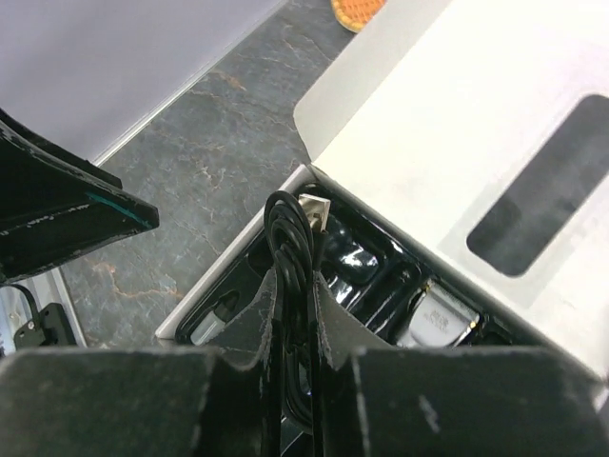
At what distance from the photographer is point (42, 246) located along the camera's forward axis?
18.0 cm

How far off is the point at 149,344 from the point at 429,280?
29.8 centimetres

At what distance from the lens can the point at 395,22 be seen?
0.310 metres

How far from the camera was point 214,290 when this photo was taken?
33.3 cm

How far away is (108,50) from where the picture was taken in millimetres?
473

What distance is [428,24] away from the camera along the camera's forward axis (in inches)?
13.13

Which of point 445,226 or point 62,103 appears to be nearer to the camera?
point 445,226

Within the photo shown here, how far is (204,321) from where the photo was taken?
33.1 cm

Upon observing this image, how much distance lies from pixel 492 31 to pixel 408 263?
21.3 cm

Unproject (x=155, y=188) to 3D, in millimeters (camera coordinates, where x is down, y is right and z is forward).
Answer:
(-50, -184, 464)

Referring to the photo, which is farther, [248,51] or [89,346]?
[248,51]

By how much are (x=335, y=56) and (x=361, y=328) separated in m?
0.419

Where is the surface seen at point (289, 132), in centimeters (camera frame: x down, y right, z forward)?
(-11.1, -1.5, 42.7)

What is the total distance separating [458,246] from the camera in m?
0.274

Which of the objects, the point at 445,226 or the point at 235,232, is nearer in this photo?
the point at 445,226

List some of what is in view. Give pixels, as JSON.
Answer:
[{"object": "coiled black cable", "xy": [291, 233]}]

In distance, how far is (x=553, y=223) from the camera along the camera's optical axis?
25.9cm
